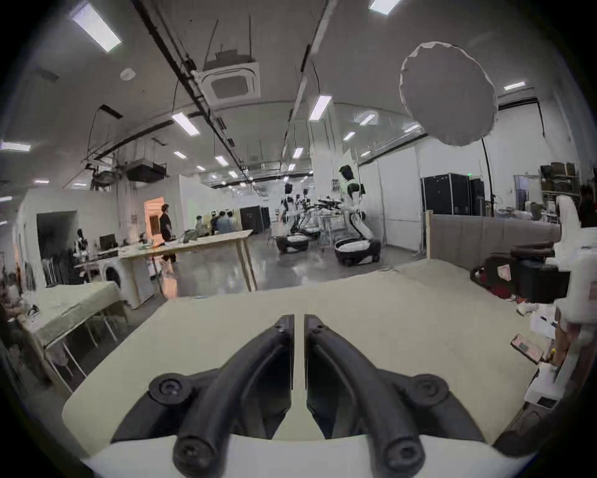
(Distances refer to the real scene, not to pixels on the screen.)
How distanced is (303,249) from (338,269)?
143.8cm

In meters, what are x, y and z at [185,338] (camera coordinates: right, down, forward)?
(-0.502, 0.436, 0.600)

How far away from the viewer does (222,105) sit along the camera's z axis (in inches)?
184.02

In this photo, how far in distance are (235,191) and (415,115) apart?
25.694ft

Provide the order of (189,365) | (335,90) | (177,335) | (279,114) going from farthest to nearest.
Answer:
(279,114)
(335,90)
(177,335)
(189,365)

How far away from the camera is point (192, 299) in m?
0.992

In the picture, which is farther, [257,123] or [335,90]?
[257,123]

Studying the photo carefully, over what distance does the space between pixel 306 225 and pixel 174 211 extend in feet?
16.450

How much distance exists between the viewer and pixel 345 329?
2.019 ft

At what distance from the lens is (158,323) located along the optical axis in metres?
0.693

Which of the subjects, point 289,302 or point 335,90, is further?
point 335,90

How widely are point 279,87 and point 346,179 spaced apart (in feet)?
14.437

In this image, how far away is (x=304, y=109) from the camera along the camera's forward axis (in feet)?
18.491

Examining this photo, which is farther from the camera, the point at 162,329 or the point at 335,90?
the point at 335,90

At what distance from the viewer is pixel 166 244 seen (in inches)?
71.19

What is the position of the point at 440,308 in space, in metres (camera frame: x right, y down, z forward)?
(0.615, 0.299, 0.569)

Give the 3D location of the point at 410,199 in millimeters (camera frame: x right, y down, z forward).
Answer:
(1853, -674, 2497)

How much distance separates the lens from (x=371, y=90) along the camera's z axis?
4.425m

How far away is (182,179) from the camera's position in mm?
5721

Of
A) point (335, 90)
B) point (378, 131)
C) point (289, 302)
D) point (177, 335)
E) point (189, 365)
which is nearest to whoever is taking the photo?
point (189, 365)

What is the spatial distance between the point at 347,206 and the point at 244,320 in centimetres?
206.9

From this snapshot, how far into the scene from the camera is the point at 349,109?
18.987 feet

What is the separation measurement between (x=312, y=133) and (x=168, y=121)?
456.3 centimetres
